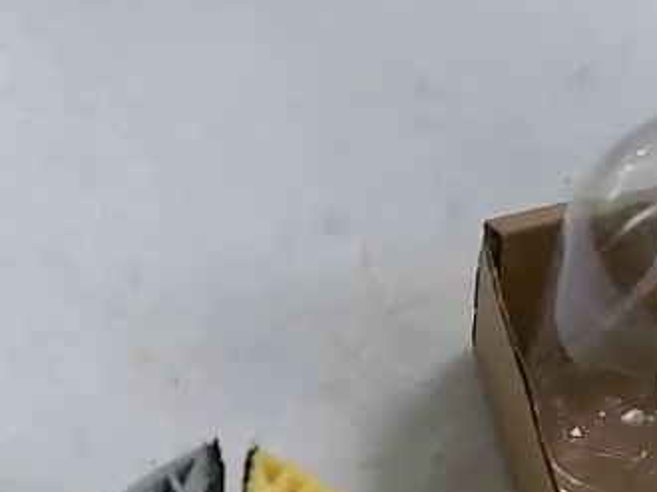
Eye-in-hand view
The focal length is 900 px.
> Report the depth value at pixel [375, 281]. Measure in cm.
about 24.6 cm
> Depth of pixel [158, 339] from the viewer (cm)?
about 24.5 cm
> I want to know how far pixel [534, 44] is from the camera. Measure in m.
about 0.287 m
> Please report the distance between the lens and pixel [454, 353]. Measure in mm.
about 231 mm
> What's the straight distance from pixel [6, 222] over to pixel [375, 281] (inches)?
about 4.6 in
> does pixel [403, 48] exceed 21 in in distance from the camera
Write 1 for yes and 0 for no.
0
